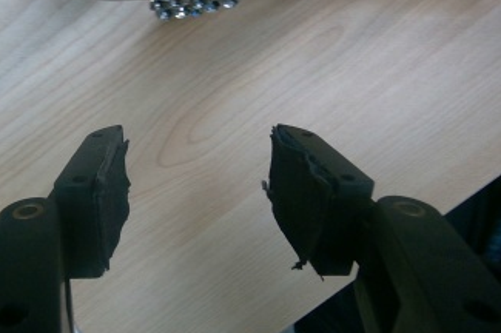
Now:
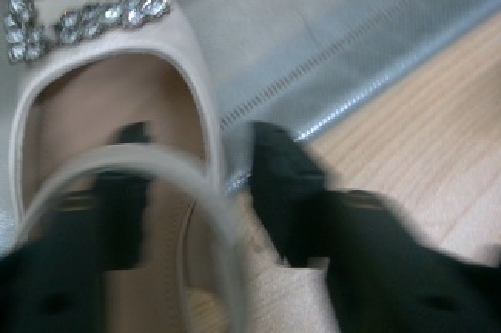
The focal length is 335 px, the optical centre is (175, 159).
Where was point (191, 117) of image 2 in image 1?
out of view
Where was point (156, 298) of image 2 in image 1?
out of view
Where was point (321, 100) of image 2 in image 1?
out of view
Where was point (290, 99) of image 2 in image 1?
out of view
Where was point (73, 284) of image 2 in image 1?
on the gripper
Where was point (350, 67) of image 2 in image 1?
out of view
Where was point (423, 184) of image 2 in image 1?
out of view
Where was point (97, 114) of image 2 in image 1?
out of view
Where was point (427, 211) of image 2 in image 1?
out of view
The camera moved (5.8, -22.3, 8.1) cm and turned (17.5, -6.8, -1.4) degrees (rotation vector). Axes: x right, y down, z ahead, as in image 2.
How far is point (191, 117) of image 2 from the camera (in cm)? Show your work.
In image 1: out of view, so can't triangulate
Estimated depth ≈ 14.2 cm
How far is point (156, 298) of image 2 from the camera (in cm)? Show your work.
In image 1: out of view, so can't triangulate
Estimated depth ≈ 12.9 cm
